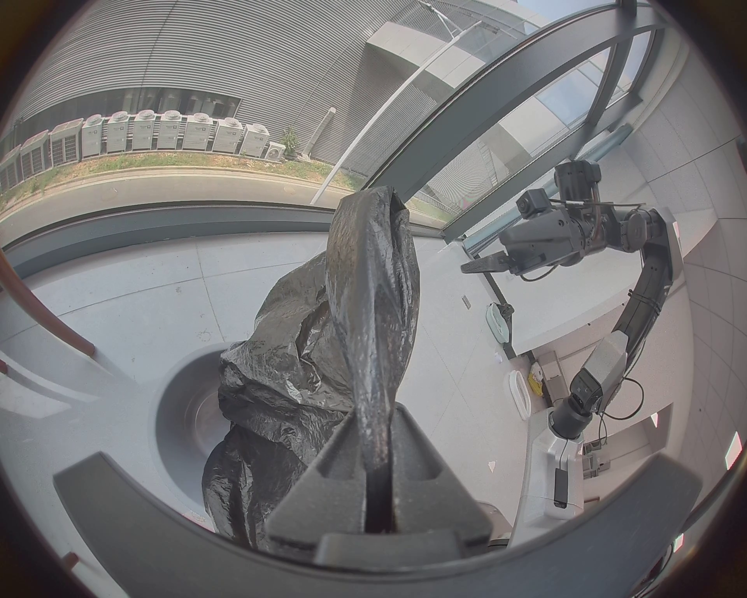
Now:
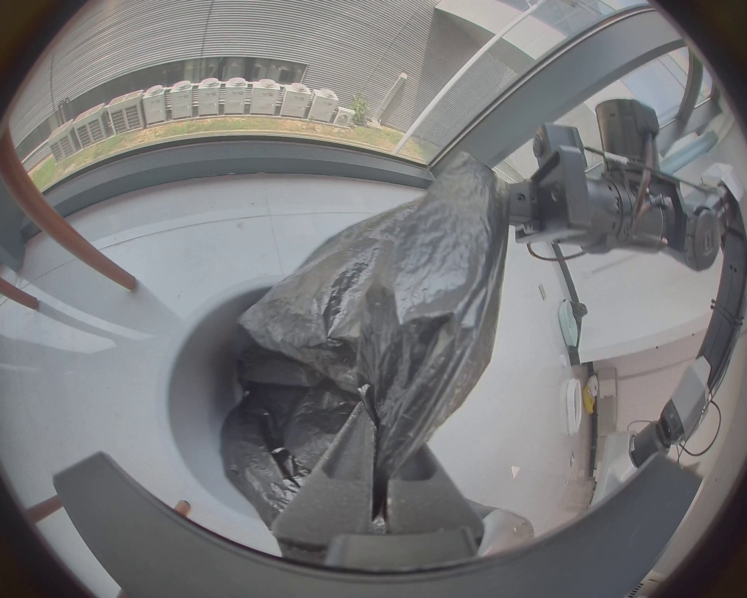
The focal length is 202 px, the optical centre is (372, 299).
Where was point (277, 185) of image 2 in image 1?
[208, 247]
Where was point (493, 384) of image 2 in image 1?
[428, 394]
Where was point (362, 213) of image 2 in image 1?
[285, 265]
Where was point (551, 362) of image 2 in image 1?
[486, 362]
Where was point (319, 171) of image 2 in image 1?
[244, 230]
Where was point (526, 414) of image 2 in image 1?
[470, 413]
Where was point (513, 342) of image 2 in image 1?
[443, 353]
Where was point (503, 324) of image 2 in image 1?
[430, 340]
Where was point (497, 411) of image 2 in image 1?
[438, 417]
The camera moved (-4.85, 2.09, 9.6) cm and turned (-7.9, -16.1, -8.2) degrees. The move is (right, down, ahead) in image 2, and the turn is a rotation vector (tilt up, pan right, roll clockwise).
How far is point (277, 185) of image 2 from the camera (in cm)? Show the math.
In image 1: (208, 247)
Lens distortion: too large to triangulate
Depth by eye ≈ 44.8 cm
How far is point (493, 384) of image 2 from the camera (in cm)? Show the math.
In image 1: (428, 394)
Lens distortion: too large to triangulate
Depth by eye ≈ 64.9 cm
